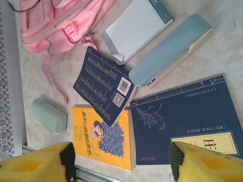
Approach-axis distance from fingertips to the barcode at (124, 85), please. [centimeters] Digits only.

23.8

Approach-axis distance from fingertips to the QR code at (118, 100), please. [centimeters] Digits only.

23.4

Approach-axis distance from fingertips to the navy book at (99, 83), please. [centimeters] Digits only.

28.7

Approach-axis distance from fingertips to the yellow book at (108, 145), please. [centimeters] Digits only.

21.1

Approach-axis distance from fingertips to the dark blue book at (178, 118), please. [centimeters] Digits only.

15.3

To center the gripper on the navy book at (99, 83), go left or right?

left

